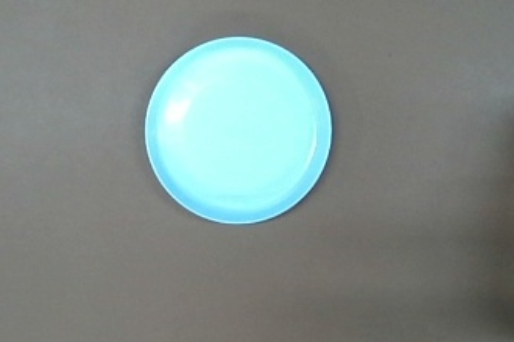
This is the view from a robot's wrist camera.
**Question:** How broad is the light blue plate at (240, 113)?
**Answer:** about 18.5 cm

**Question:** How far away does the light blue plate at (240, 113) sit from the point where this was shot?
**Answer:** about 60.6 cm

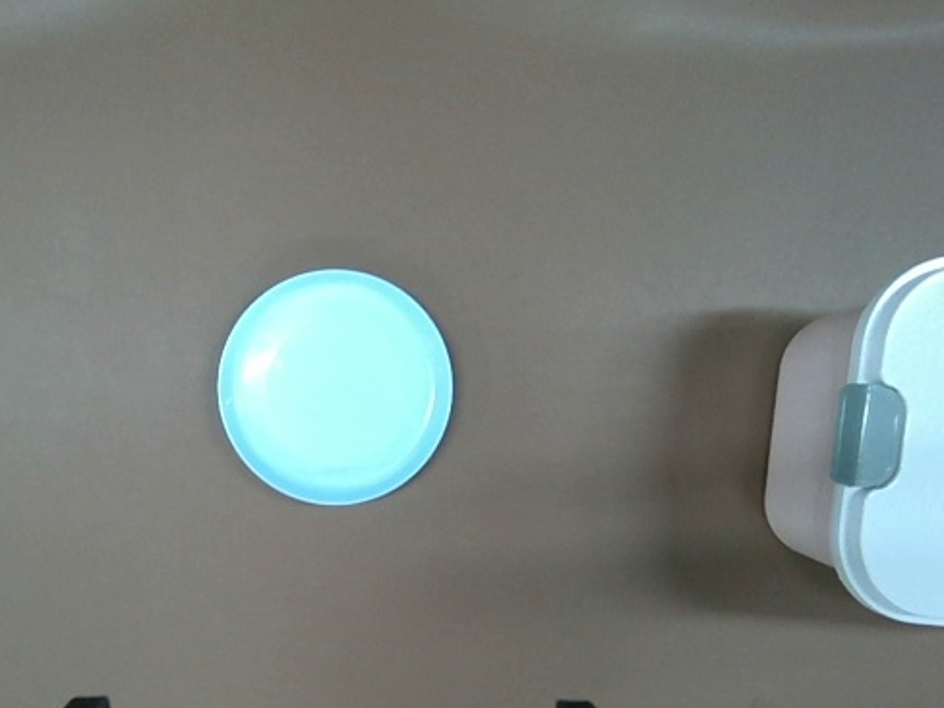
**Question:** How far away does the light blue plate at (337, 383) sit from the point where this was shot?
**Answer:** about 60.5 cm

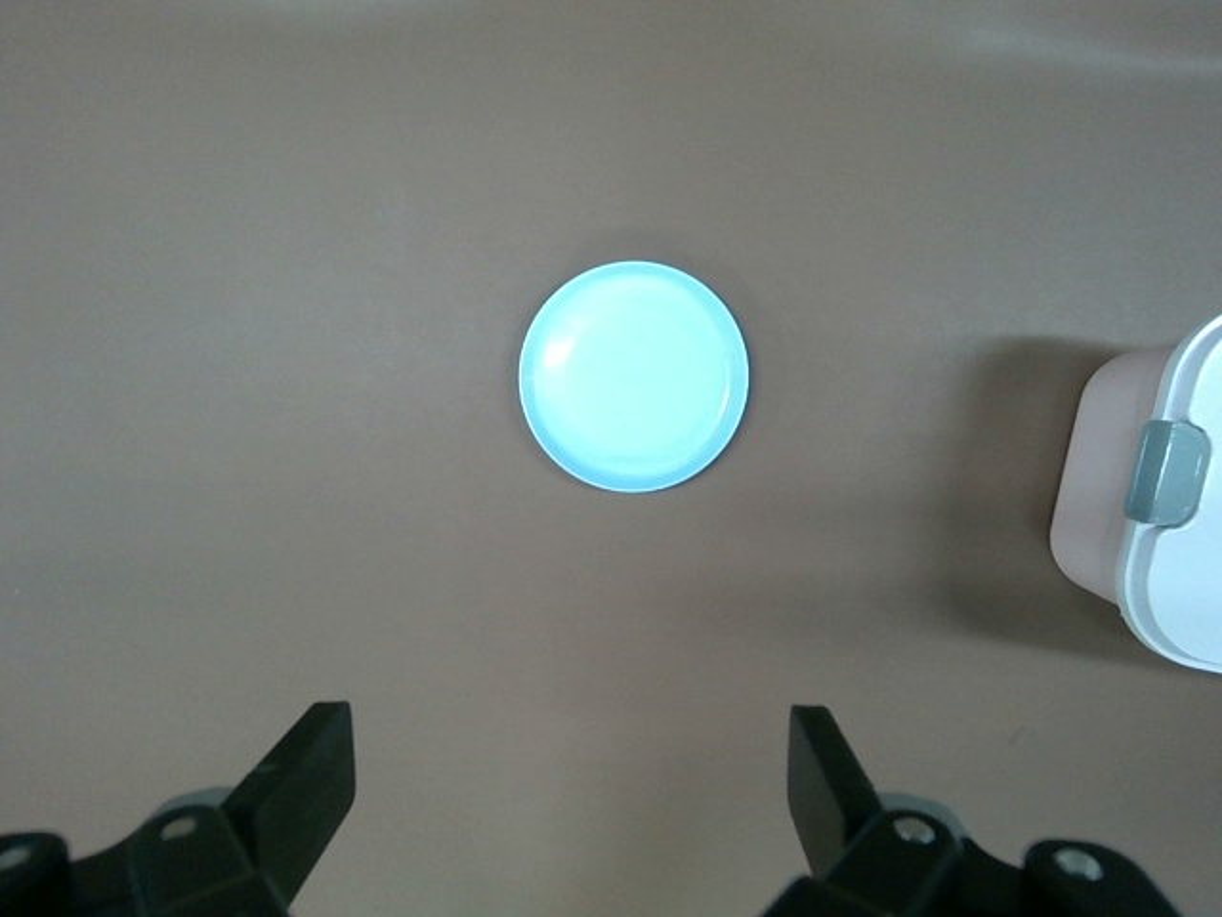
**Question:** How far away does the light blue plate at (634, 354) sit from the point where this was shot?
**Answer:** about 60.8 cm

